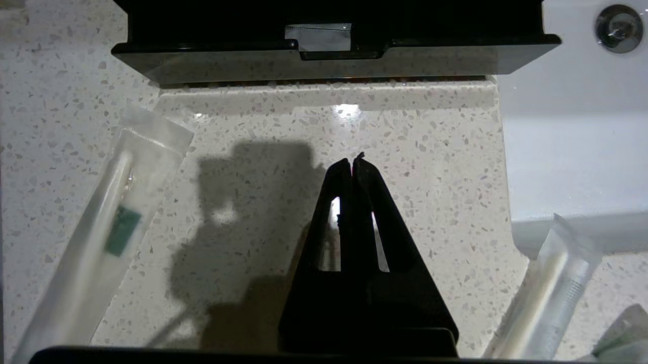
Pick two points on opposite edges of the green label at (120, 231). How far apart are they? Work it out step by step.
True size ≈ 3.0 cm
Opposite edges: (111, 254), (130, 209)
Apparent size = √((130 - 111)² + (254 - 209)²) = 49 px
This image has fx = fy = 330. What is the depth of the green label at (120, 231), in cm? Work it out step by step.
Depth = focal length · true size / apparent size = 330 · 3.0 / 49 = 20.2 cm
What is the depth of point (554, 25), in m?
0.36
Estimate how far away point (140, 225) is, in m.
0.20
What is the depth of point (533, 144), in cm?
34.4
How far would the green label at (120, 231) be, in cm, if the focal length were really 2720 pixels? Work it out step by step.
Depth = focal length · true size / apparent size = 2720 · 3.0 / 49 = 166.5 cm
